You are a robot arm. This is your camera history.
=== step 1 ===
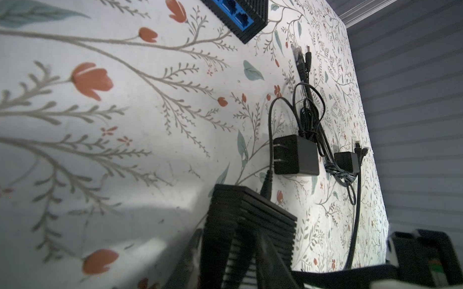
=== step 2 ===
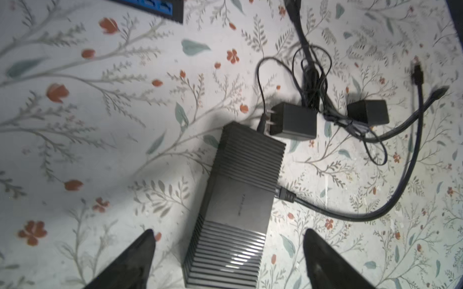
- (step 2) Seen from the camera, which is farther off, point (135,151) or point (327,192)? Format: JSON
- {"value": "point (327,192)"}
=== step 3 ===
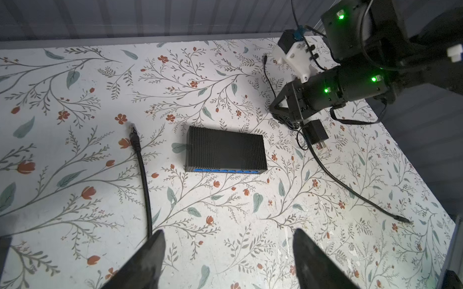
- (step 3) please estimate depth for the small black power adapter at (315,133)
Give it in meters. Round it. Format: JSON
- {"value_m": 0.39}
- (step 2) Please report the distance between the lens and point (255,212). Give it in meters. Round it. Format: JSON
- {"value_m": 0.17}
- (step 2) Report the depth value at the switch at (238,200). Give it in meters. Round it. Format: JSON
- {"value_m": 0.16}
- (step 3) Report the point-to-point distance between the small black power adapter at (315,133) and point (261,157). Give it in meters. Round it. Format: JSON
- {"value_m": 0.17}
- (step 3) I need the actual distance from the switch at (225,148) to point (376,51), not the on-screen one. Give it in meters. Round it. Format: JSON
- {"value_m": 0.23}
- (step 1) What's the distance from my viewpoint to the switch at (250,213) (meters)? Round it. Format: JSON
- {"value_m": 0.10}
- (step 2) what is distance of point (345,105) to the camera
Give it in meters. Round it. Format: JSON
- {"value_m": 0.26}
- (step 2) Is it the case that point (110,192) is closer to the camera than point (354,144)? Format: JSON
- {"value": true}
